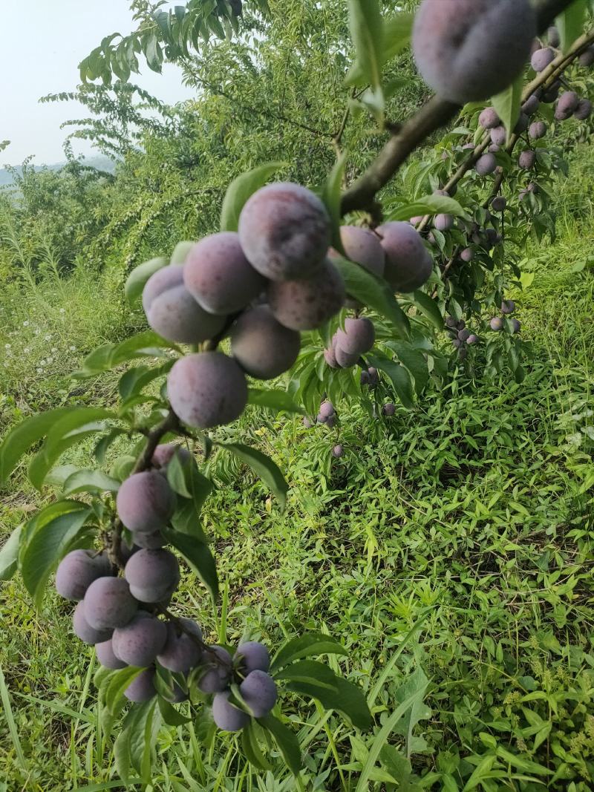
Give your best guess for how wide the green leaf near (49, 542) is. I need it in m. About 0.029m.
